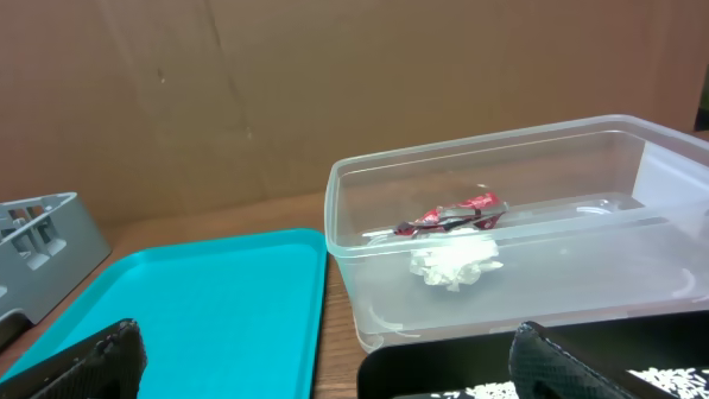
### Could you estimate how far the teal tray at 222,297 is from the camera (centimetres)? Round it. Digits only.
43

### Relative to my fingertips, how far to the side is the teal tray at 222,297 (centimetres)? Round it.
left: 12

